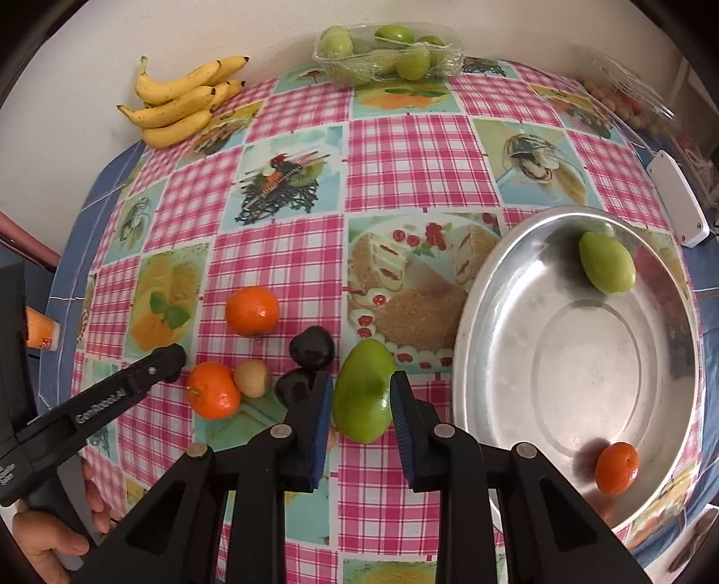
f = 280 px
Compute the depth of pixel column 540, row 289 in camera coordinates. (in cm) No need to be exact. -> Estimated at 16 cm.
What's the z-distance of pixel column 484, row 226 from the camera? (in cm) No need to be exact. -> Approximately 18 cm.
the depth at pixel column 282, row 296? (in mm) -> 193 mm or so.
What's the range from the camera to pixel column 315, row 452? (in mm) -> 72 mm, roughly.
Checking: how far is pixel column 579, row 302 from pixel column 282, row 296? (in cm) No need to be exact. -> That's roughly 22 cm.
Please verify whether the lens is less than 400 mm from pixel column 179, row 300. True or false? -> true
